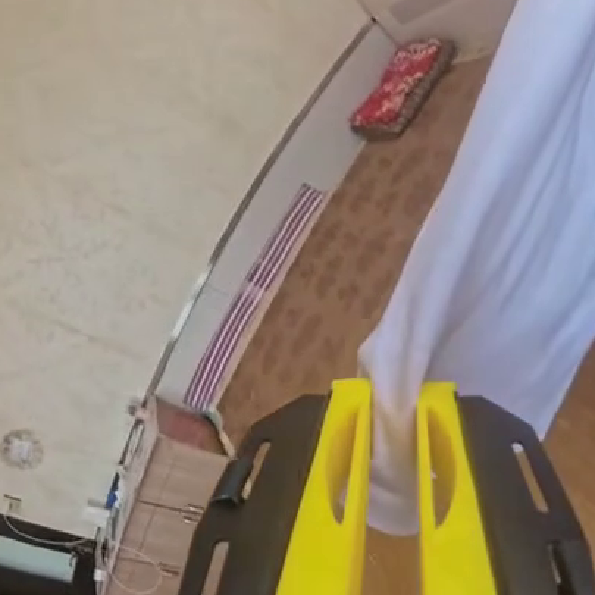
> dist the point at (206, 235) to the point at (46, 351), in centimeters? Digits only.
107
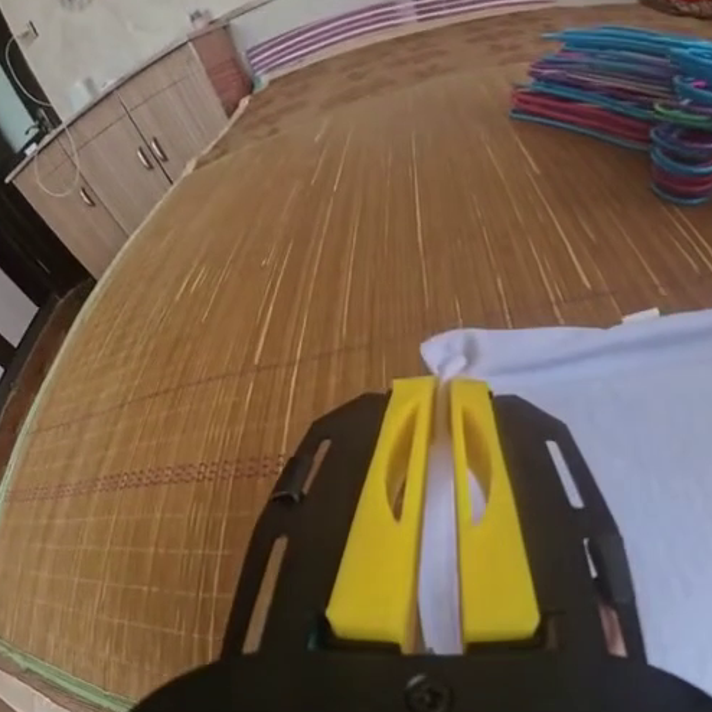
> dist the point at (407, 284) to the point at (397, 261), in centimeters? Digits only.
4
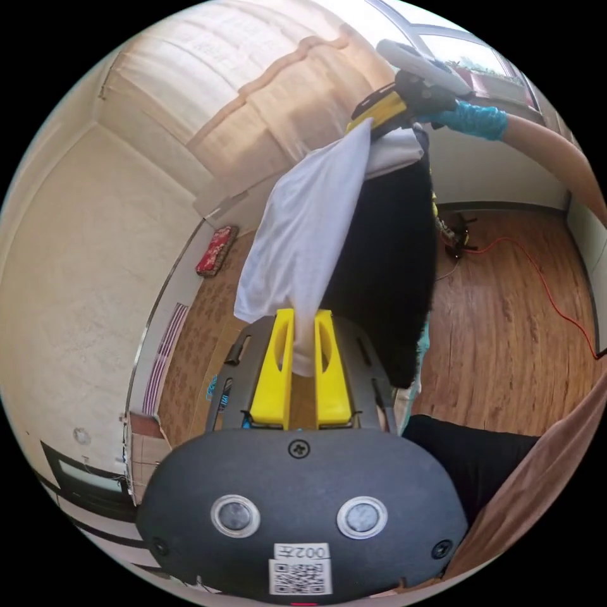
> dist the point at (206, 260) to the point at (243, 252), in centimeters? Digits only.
61
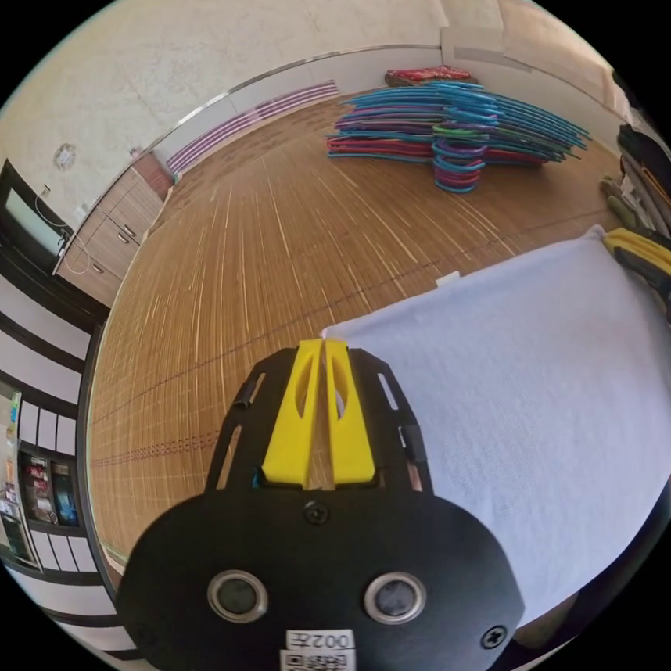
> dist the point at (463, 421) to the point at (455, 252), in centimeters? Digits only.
19
